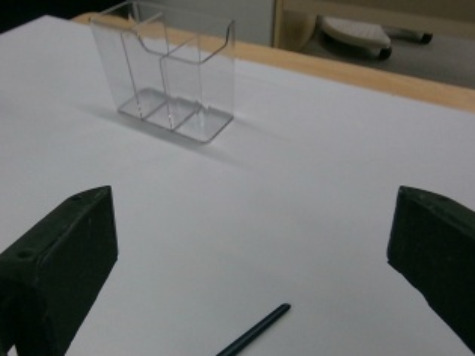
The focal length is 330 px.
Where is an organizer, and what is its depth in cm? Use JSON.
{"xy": [166, 55], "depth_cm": 27.6}
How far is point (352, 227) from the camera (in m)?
0.25
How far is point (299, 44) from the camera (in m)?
1.75
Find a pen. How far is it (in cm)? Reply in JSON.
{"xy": [252, 335], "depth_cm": 19.5}
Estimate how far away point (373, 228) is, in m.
0.25
